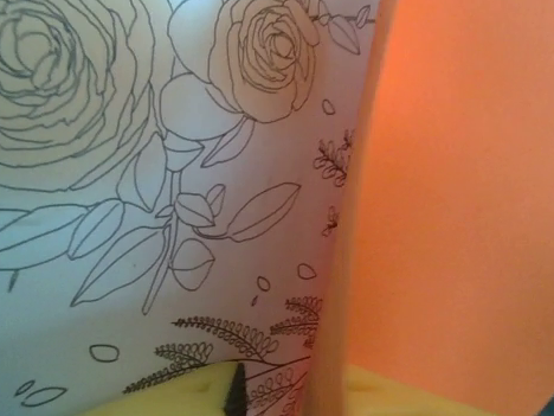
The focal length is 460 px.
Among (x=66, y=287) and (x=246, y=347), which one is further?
(x=246, y=347)

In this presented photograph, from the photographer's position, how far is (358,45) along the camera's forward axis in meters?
0.10

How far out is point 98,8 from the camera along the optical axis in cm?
6.4

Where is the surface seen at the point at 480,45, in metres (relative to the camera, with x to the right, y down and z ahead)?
(0.045, -0.036, 0.102)

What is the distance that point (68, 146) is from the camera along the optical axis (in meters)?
0.07

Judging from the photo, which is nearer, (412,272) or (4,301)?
(4,301)

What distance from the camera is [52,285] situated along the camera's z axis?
0.218 ft

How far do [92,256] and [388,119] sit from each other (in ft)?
0.23

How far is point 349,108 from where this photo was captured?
106mm

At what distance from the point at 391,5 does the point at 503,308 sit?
3.00 inches

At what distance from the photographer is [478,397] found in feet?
0.38

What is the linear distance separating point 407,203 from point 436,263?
16 mm

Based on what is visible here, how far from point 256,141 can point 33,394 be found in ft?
0.18

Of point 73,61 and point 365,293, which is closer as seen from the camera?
point 73,61

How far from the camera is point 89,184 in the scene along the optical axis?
0.07m

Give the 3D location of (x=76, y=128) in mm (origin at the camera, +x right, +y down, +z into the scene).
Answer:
(-29, -11, 65)

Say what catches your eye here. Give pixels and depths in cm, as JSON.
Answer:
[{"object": "paper plane", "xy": [480, 165], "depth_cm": 10.7}]

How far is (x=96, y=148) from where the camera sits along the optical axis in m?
0.07
